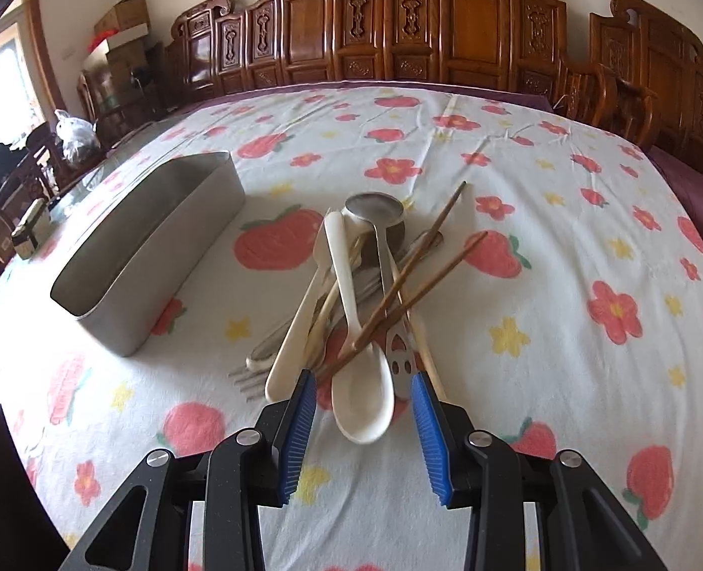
Q1. What's the distance to pixel <485, 313> from the camera position?
A1. about 7.1 inches

Q2. From pixel <390, 535>, how far is pixel <529, 170>?
A2. about 14.0 inches

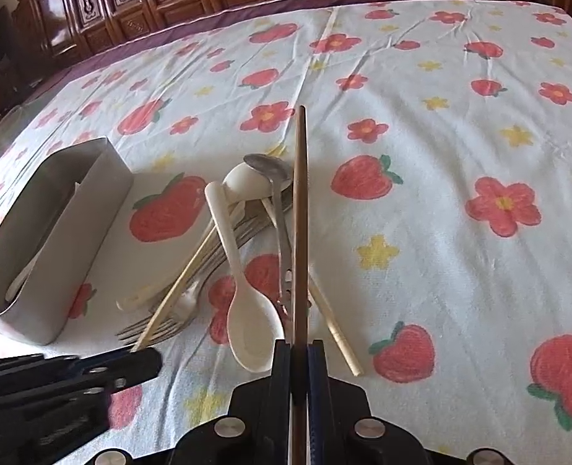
Q3. What's the distance to pixel <338, 308> from the camera position?
A3. about 8.7 inches

Q4. From pixel <13, 331>, how far is pixel <320, 381>?
A4. about 11.1 inches

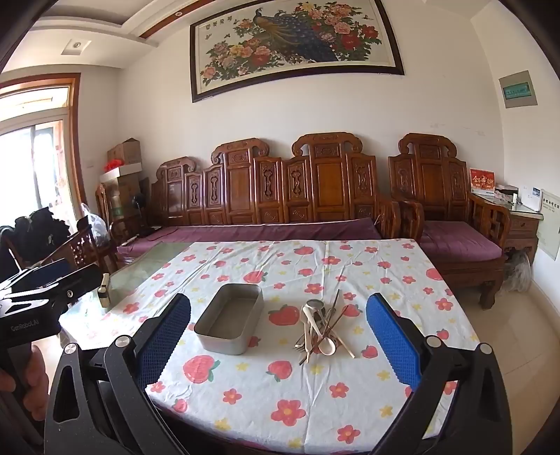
Q5. What's the distance to pixel <322, 273> from the camera position?
A5. about 27.4 inches

Q6. From pixel <288, 58>, how far is pixel <295, 149>?
A6. about 31.1 inches

